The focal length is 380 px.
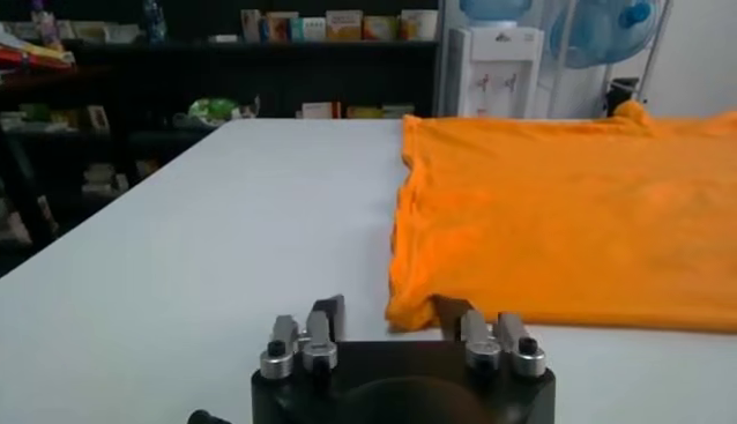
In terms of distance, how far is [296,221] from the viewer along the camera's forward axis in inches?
12.89

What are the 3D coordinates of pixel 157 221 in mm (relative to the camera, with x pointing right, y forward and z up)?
(-186, 334, -8)

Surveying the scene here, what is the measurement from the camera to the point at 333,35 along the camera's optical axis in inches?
64.52

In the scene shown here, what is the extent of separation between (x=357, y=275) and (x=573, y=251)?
0.158 metres

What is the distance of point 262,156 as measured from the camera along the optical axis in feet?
1.554

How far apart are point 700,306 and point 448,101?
1506 millimetres

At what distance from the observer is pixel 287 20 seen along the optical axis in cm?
166.9

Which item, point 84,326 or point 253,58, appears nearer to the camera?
point 84,326

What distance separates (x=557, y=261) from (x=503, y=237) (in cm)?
4.5

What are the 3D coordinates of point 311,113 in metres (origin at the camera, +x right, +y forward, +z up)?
(-0.268, 1.785, 0.459)

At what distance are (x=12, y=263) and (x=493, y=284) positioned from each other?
7.137ft

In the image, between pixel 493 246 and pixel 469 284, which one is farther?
pixel 493 246

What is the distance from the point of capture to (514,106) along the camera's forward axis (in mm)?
1527

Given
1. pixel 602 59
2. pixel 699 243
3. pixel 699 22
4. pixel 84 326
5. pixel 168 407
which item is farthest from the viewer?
pixel 699 22

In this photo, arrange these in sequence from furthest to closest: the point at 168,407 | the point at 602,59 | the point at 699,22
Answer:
the point at 699,22, the point at 602,59, the point at 168,407

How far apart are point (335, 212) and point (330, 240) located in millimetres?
49

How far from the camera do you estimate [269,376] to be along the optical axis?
140 mm

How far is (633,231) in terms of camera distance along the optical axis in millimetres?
294

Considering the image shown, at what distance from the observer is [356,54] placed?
1.768 metres

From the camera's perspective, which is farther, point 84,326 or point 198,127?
point 198,127

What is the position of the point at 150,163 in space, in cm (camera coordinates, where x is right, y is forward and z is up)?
(-117.7, 204.9, 26.1)

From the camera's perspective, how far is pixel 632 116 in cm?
55.8

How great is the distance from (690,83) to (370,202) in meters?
2.185
